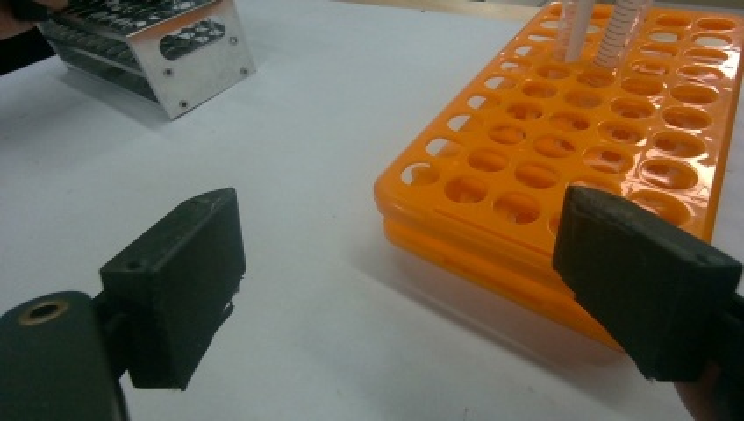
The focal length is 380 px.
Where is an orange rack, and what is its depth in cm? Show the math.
Position in the image: (551, 125)
Endpoints: (470, 83), (717, 202)
Size in pixels = sqrt((717 - 470)^2 + (202 - 83)^2) = 274 px
Real size: about 12.7 cm
Depth = focal length * real size / size in pixels = 380 * 12.7 / 274 = 17.6 cm
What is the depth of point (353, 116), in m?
0.307
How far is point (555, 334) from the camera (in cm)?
16.3
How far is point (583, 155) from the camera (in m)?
0.169
